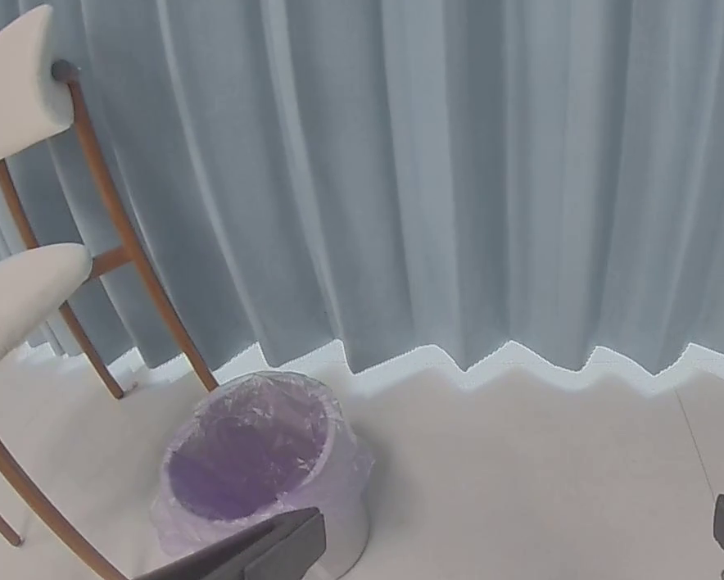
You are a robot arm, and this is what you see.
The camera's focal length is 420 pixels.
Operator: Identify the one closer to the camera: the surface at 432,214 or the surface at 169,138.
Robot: surface at 432,214
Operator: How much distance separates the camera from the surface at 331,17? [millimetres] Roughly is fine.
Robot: 588
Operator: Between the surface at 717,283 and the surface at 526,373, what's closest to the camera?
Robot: surface at 717,283
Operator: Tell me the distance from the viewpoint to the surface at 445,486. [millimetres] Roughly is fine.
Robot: 645
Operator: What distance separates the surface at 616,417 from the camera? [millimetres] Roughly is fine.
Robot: 645
